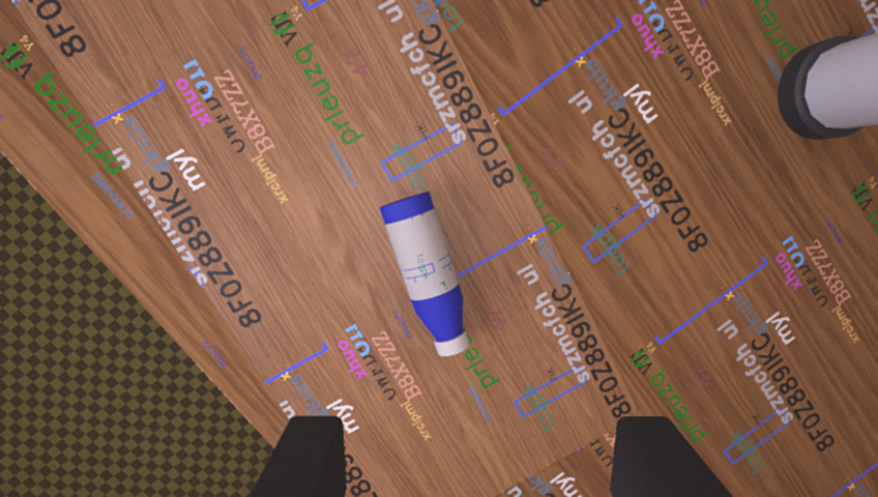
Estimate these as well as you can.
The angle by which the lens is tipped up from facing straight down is 10°.
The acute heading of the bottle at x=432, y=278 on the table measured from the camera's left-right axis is 72°.
